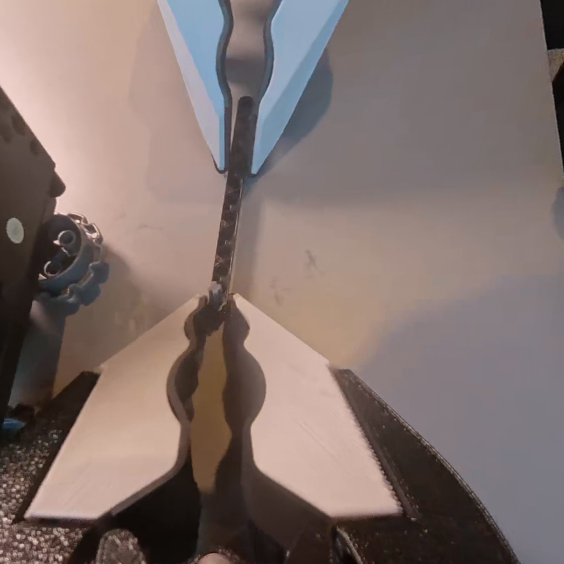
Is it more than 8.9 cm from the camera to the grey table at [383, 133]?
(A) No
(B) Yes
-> (B)
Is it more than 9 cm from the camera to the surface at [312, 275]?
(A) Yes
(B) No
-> (A)
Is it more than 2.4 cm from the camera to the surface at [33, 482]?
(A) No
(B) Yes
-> (B)
